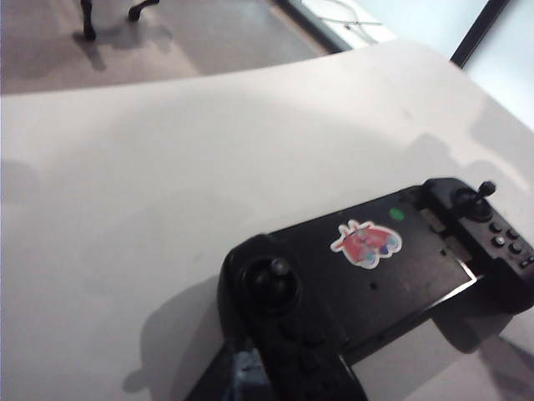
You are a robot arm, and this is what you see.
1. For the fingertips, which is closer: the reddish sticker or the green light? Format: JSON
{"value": "reddish sticker"}
